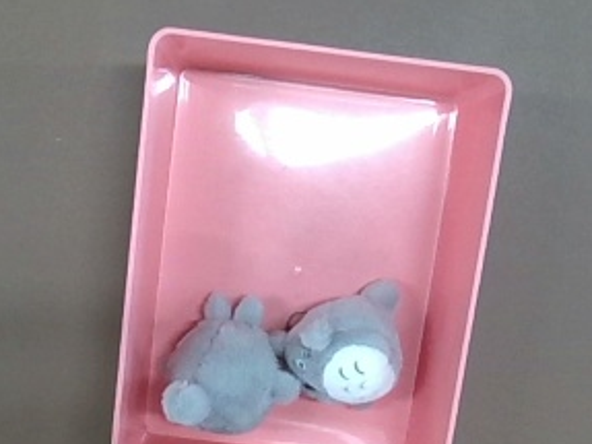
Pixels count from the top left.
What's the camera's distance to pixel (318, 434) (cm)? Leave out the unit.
65.6
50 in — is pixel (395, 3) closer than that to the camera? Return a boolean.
True
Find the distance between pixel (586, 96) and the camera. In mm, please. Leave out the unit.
646
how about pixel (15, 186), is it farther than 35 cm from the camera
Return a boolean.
True
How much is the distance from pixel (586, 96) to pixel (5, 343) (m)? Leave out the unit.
0.503
